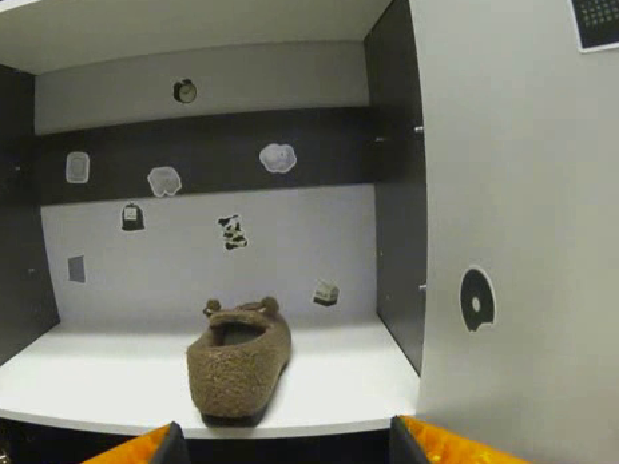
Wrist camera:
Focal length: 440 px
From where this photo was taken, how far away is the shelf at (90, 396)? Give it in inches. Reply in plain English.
Measured from the camera, the shelf at (90, 396) is 15.7 inches away.

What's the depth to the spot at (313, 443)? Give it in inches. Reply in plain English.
The camera is separated from the spot at (313, 443) by 23.1 inches.

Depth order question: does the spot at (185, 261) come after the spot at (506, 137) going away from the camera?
Yep

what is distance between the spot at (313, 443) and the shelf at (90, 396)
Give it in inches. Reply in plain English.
A string stretched from the spot at (313, 443) to the shelf at (90, 396) would measure 13.9 inches.

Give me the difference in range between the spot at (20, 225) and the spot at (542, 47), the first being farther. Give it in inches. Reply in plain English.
Measured from the camera, the spot at (20, 225) sits behind the spot at (542, 47) by 14.7 inches.

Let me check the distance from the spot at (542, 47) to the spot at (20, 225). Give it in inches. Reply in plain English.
The estimated distance from the spot at (20, 225) to the spot at (542, 47) is 25.7 inches.

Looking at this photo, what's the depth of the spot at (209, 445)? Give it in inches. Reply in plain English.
The z-distance from the camera to the spot at (209, 445) is 22.7 inches.

